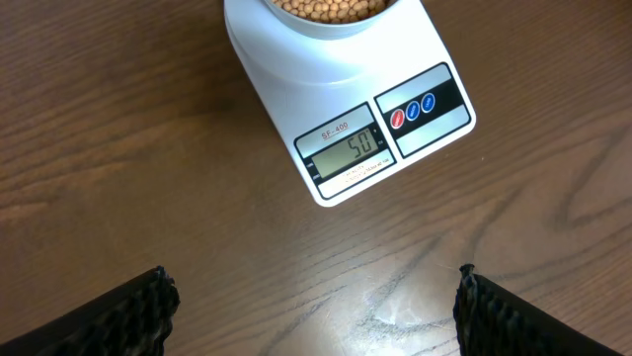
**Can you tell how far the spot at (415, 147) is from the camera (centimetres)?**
26.2 centimetres

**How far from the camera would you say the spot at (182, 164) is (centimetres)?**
26.8 centimetres

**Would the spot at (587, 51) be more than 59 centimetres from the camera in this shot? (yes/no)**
No

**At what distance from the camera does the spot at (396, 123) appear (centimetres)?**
25.9 centimetres

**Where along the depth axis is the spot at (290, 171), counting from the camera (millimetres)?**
272 millimetres

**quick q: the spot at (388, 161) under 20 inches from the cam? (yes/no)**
Yes

